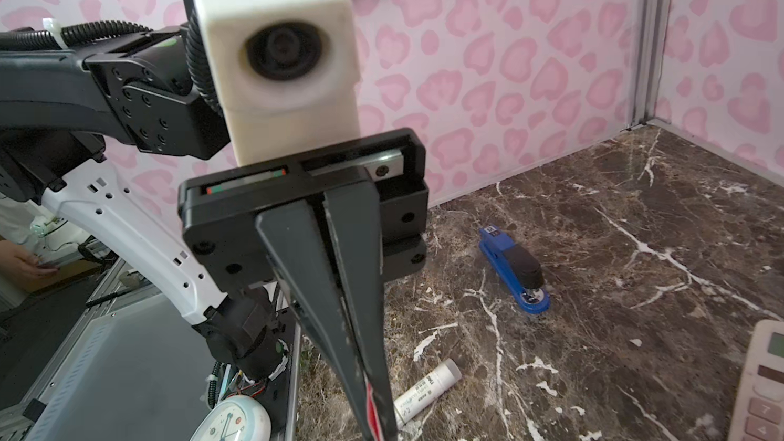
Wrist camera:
Swiping the blue stapler away from the gripper: left or right, from the camera's view? right
If I add a logo on one half, which half makes it overlap the blue stapler, left or right? right
